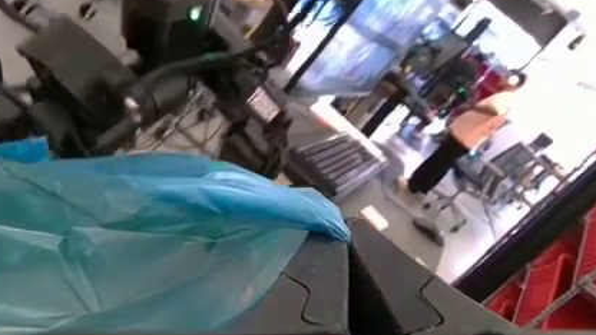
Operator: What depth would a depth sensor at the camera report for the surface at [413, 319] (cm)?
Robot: 6.2
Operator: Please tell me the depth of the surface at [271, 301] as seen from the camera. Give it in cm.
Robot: 6.6
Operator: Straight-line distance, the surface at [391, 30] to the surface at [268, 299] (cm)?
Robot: 128.4
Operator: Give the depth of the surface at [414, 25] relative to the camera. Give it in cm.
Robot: 140.0
